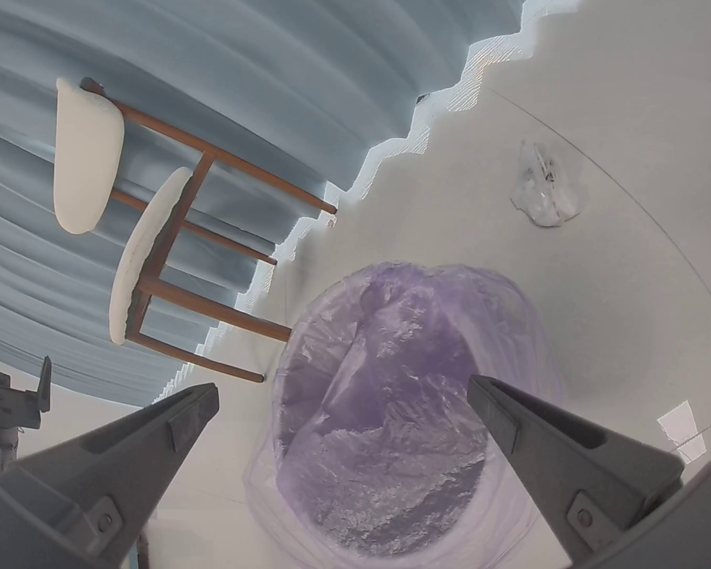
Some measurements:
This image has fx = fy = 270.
<question>depth from camera for point 354,141
Use centimetres. Roughly is fine. Just the number.</question>
<answer>67</answer>
<question>How far apart, point to point, are point 335,29 and point 218,338? Use centimetres. Roughly is fine. Just the number.</question>
<answer>132</answer>
<question>what's the real distance point 183,208 to point 157,129
Use centimetres. Roughly is fine. Just the number.</question>
<answer>20</answer>
<question>Compute the depth of point 183,208 in camera coordinates. Use centimetres. Roughly is fine. Just the number.</question>
<answer>54</answer>
